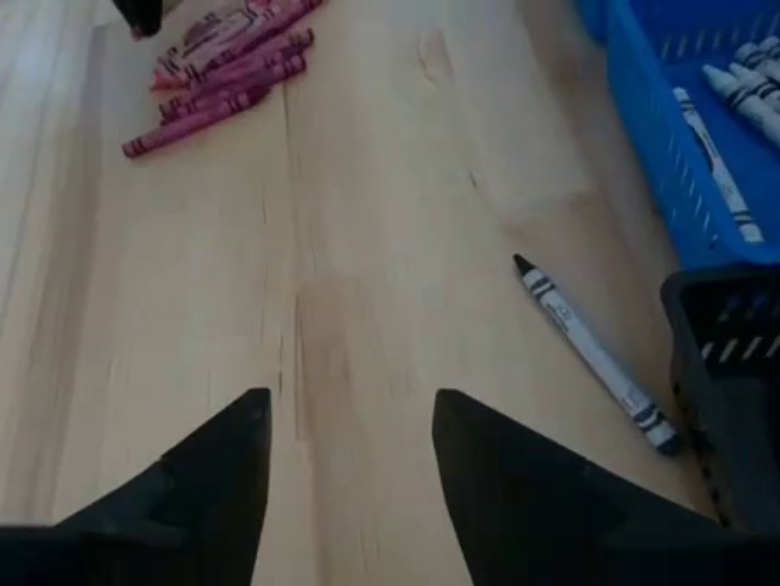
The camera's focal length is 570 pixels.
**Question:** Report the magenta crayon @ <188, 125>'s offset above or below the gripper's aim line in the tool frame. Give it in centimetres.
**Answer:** up 5.0

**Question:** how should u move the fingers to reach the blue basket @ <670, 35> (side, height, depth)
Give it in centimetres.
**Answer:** right 15.1, then up 8.9, then forward 18.0

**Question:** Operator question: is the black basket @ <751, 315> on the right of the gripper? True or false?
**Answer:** true

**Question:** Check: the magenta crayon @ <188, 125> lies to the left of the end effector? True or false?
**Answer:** true

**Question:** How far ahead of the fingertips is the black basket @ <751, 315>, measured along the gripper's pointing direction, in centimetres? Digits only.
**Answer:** 6.3

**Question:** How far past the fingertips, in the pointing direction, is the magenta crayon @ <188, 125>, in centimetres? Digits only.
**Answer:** 24.7

